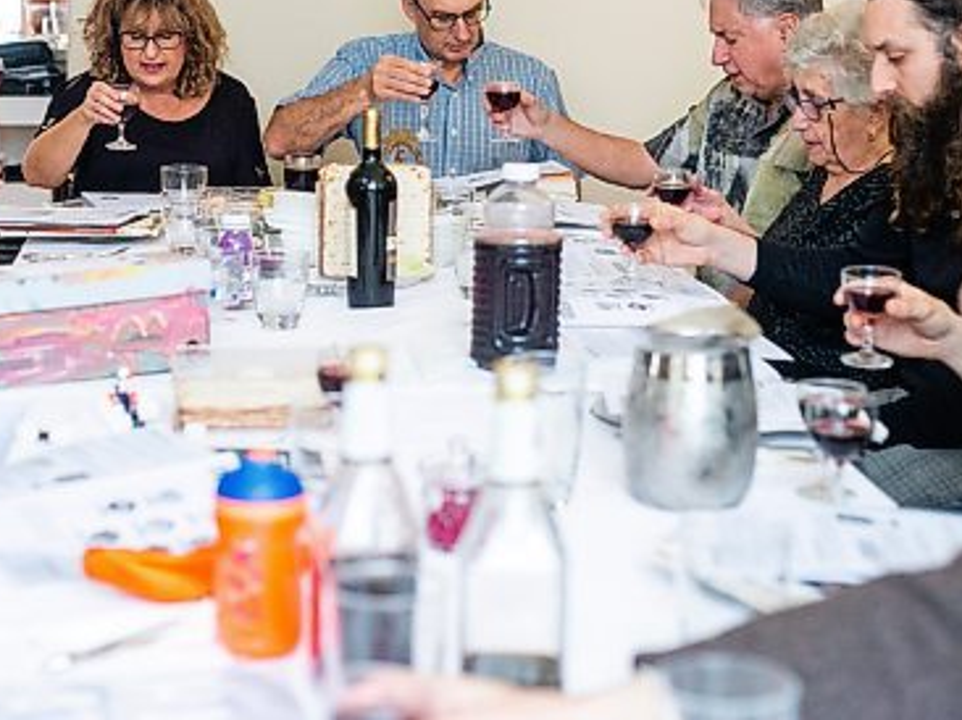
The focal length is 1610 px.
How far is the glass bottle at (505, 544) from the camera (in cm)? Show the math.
Opposite edges: (513, 358), (511, 683)
Physical size ≈ 20.9 cm
Apparent size = √((513 - 511)² + (683 - 358)²) = 325 px
Distance from the camera = focal length × physical size / apparent size = 1610 × 20.9 / 325 = 103.5 cm
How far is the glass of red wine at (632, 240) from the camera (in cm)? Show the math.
Opposite edges: (626, 206), (642, 284)
Physical size ≈ 12.5 cm
Apparent size = √((642 - 626)² + (284 - 206)²) = 80 px
Distance from the camera = focal length × physical size / apparent size = 1610 × 12.5 / 80 = 251.6 cm
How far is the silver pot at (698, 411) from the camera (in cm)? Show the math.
Opposite edges: (690, 336), (690, 510)
Physical size ≈ 15.6 cm
Apparent size = 510 - 336 = 174 px
Distance from the camera = focal length × physical size / apparent size = 1610 × 15.6 / 174 = 144.3 cm
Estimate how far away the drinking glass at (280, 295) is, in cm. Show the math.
Opposite edges: (280, 252), (280, 330)
Physical size ≈ 10.9 cm
Apparent size = 330 - 252 = 78 px
Distance from the camera = focal length × physical size / apparent size = 1610 × 10.9 / 78 = 225.0 cm
